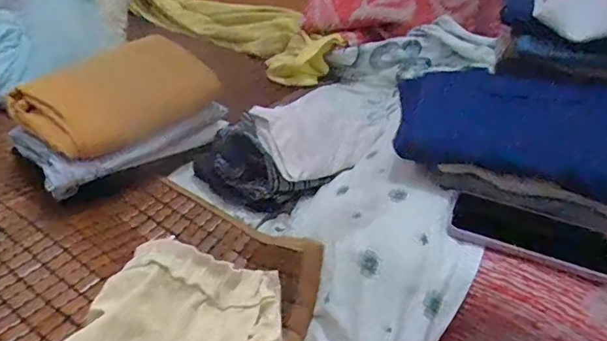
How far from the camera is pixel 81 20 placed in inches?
40.42

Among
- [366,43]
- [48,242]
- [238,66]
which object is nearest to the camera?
[48,242]

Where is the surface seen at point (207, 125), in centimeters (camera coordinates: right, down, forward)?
(-14.2, -6.7, 76.4)

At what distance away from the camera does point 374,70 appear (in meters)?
1.03

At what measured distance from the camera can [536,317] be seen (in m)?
0.47

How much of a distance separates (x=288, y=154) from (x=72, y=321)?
31.1cm

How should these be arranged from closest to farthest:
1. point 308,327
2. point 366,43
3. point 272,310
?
point 272,310
point 308,327
point 366,43

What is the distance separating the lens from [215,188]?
0.72 m

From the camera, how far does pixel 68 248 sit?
0.61m

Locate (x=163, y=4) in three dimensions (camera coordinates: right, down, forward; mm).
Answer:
(-356, -424, 1315)

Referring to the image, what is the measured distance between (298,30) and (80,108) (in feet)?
1.97

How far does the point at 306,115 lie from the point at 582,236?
1.199 feet

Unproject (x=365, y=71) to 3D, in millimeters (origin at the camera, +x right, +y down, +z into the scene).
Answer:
(126, -201, 1043)

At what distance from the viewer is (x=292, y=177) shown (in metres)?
0.66

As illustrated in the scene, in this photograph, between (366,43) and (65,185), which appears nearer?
(65,185)

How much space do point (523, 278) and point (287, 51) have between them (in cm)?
79.3

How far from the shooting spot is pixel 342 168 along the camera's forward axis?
2.282 ft

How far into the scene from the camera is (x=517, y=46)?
665mm

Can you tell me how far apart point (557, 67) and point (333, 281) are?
1.304ft

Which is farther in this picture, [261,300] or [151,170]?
[151,170]

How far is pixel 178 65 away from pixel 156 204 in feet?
0.66

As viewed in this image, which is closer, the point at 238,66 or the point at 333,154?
the point at 333,154

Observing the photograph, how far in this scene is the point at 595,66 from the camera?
0.62 metres
